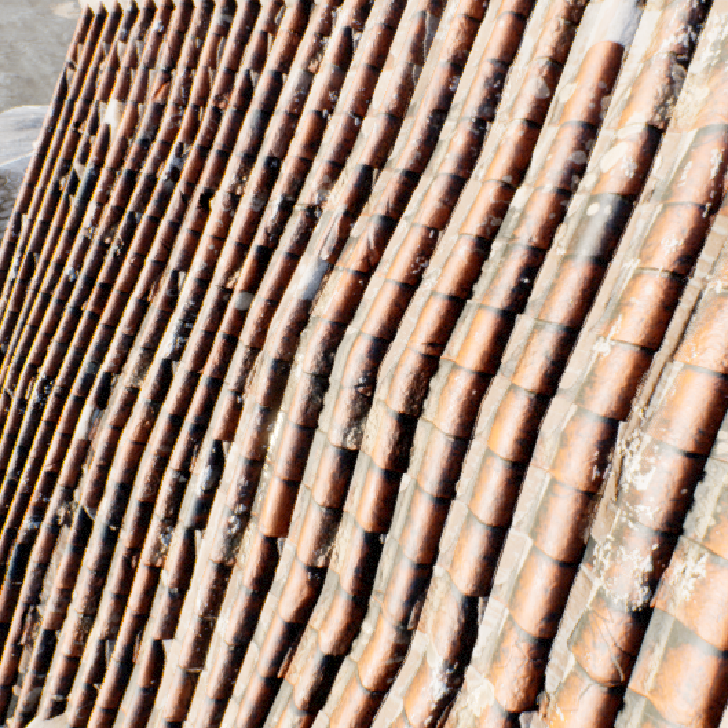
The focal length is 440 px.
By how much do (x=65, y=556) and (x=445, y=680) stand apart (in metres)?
2.08

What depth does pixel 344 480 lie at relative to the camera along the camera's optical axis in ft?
5.40

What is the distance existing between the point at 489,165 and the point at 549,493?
1123 mm

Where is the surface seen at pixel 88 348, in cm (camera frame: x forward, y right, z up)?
(258, -159, 9)

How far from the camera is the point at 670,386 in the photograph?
47.7 inches

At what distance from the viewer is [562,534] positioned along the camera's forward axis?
49.1 inches

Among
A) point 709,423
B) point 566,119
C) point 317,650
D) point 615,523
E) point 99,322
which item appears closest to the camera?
point 709,423

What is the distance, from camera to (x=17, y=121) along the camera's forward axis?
17558 mm

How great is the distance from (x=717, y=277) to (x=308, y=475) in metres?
1.47

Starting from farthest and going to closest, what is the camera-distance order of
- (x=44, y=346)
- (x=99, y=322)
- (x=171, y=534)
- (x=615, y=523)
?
(x=44, y=346) > (x=99, y=322) > (x=171, y=534) > (x=615, y=523)

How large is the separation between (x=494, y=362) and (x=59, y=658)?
259cm

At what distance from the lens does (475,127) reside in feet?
5.07

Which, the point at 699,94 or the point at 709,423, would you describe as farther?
the point at 699,94

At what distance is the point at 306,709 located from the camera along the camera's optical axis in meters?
1.58

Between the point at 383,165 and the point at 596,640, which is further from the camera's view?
the point at 383,165

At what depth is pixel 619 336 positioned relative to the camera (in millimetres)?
1246

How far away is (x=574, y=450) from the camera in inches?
49.7

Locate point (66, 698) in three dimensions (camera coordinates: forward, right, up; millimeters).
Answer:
(2293, -1491, -1676)

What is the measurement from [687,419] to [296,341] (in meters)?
1.35

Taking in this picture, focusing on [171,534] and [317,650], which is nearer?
[317,650]

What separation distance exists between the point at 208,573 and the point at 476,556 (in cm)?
114

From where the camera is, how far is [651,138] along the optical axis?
50.3 inches

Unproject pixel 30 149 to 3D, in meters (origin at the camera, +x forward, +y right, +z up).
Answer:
(16.10, -12.17, 7.87)
